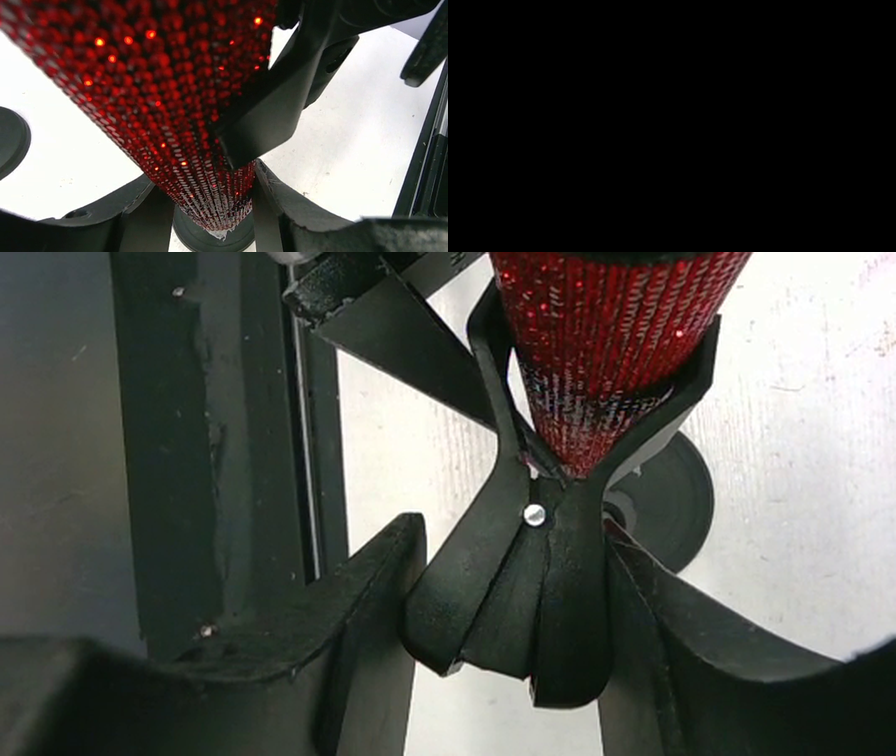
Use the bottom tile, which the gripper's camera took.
The side-to-side move that centers the gripper on the clip seen at (533, 535) is 0.6 cm to the right.
The depth at the clip seen at (533, 535) is 12.9 cm.
